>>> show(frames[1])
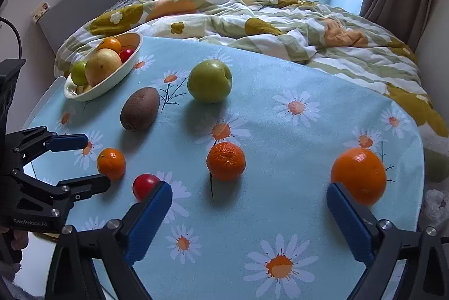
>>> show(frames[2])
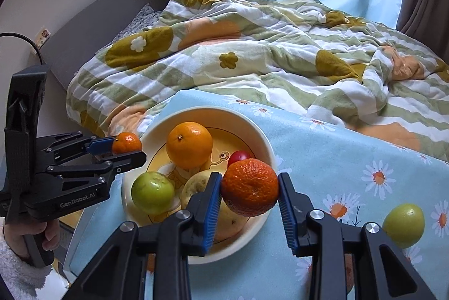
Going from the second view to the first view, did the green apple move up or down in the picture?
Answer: Up
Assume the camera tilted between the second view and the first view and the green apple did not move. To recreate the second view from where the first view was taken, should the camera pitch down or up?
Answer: Up
